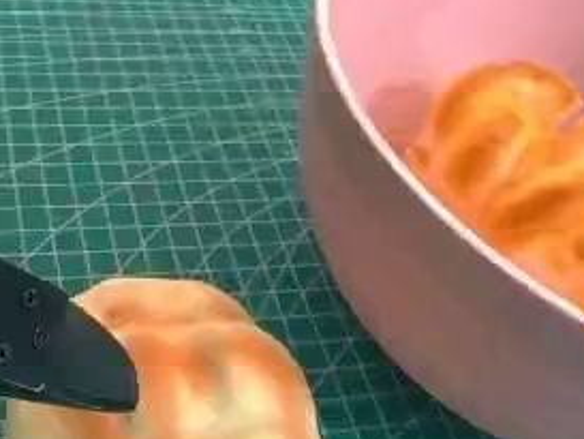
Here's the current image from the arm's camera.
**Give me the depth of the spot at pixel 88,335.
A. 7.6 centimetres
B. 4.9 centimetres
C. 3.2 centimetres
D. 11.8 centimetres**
D

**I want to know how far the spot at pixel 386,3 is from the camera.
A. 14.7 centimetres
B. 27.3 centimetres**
B

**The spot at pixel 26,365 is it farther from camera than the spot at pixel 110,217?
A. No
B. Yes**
A

